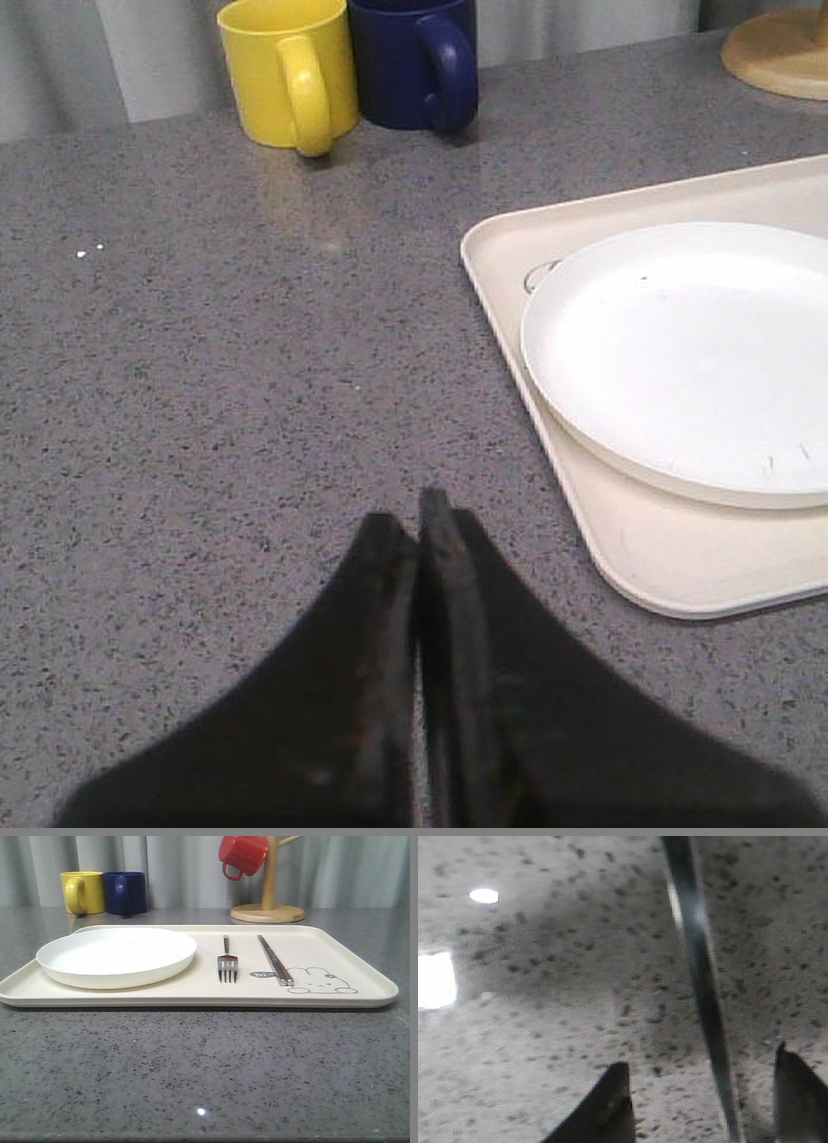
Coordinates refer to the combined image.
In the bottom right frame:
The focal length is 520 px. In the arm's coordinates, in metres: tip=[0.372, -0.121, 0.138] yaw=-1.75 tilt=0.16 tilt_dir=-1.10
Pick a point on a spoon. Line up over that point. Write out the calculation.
Spoon: pixel (696, 942)
Spot straight below the gripper: (694, 1044)
Gap right in the image ≈ 0.001 m
Gap up in the image ≈ 0.030 m
Image right, in the arm's axes = (cos(yaw), sin(yaw)) = (cos(-1.75), sin(-1.75)) = (-0.178, -0.984)
Image up, in the arm's axes = (-sin(yaw), cos(yaw)) = (0.984, -0.178)
Move = gap right × image right + gap up × image up = 0.001 × (-0.178, -0.984) + 0.030 × (0.984, -0.178) = (0.029, -0.006) m
Target = tip + move = (0.372, -0.121) + (0.029, -0.006) = (0.401, -0.127) m
Length of the move = √(0.029² + (-0.006)²) = 0.030 m
Lined up before the move (within 0.02 m)? 0.030 ≥ 0.02, so no
